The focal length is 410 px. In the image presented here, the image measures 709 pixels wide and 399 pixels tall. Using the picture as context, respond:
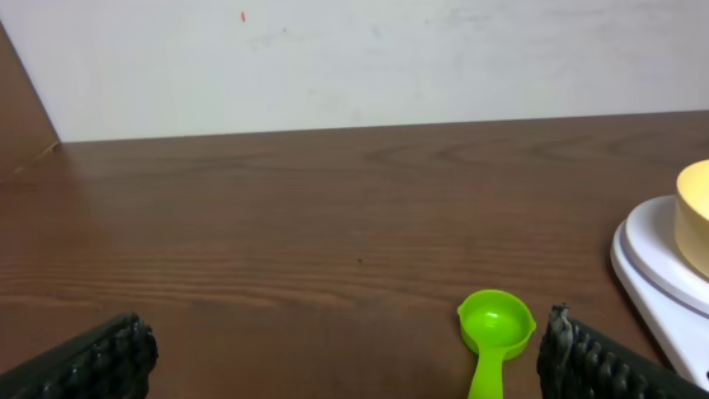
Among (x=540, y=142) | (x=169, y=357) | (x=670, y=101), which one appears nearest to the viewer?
(x=169, y=357)

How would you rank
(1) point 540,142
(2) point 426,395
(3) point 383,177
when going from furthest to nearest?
(1) point 540,142
(3) point 383,177
(2) point 426,395

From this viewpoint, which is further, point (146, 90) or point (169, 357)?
point (146, 90)

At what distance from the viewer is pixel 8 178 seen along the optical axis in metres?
0.570

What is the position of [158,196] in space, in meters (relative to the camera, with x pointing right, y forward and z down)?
(-0.236, 0.492, -0.004)

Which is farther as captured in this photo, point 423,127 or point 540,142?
point 423,127

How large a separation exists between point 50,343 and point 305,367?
0.667 feet

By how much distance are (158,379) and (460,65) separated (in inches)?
19.47

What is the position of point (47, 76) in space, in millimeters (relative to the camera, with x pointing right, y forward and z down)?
(-462, 607, -185)

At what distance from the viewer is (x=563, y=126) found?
55.7 centimetres

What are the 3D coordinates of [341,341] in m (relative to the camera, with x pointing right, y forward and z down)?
(-0.010, 0.294, 0.101)

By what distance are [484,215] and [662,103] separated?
1.206 feet

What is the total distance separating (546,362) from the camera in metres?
0.099

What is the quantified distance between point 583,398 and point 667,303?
0.805ft

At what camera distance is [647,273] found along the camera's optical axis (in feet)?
0.936

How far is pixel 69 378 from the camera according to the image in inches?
2.78

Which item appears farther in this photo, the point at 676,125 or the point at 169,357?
the point at 676,125

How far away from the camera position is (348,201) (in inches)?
17.56

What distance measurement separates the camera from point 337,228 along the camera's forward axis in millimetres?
407

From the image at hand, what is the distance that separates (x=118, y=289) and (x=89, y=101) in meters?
0.404

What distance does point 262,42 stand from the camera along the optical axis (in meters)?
0.557

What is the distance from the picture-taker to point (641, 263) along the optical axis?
0.290m

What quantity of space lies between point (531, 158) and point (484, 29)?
17.9 cm
